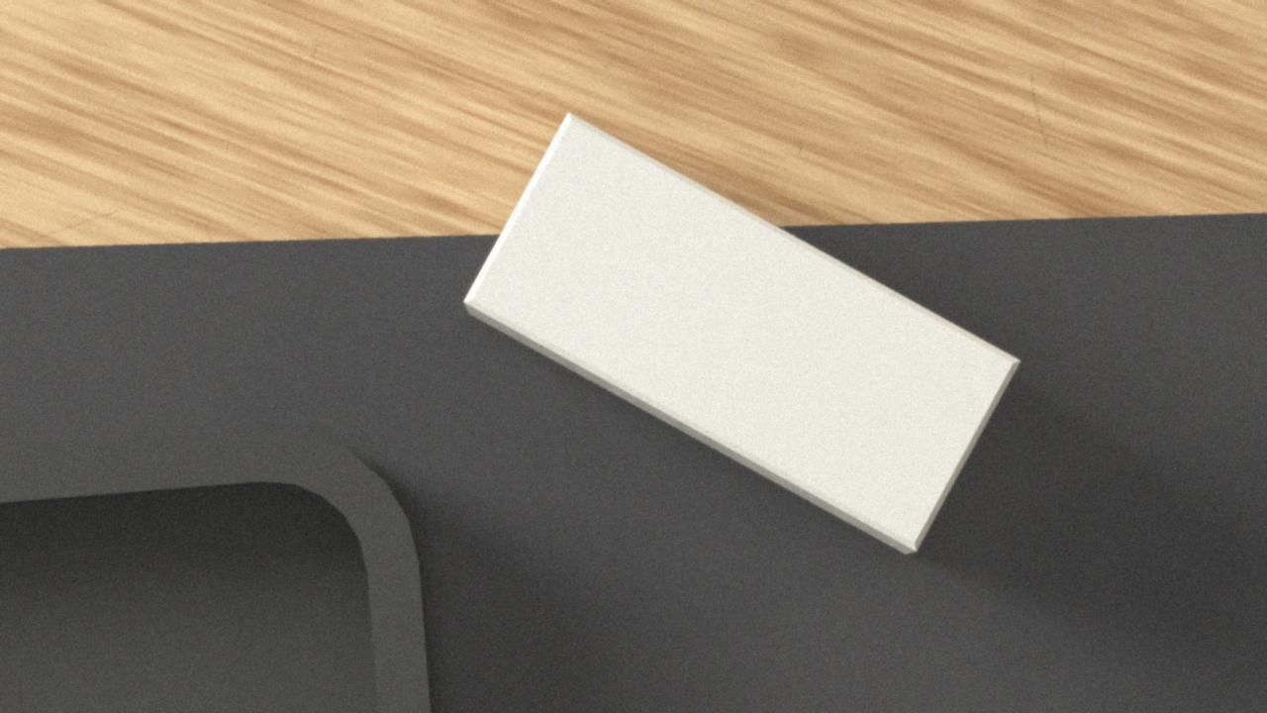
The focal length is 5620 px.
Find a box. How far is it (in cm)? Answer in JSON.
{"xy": [740, 335], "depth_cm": 75.3}
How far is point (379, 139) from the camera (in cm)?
78.6
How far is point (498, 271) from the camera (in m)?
0.753
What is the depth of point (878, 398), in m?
0.752
